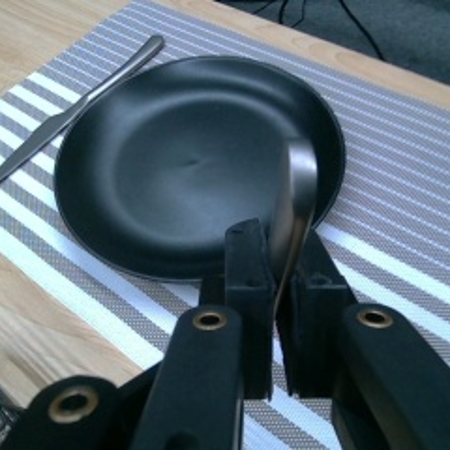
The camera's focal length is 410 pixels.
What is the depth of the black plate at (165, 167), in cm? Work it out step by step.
True size ≈ 20.7 cm
Edge pixels: (69, 229), (323, 100)
Size in the image = √((323 − 69)² + (229 − 100)²) = 285 px
Depth = focal length × true size ÷ size in the image = 410 × 20.7 ÷ 285 = 29.8 cm
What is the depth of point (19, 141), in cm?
35.2
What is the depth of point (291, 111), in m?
0.323
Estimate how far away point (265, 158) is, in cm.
31.0
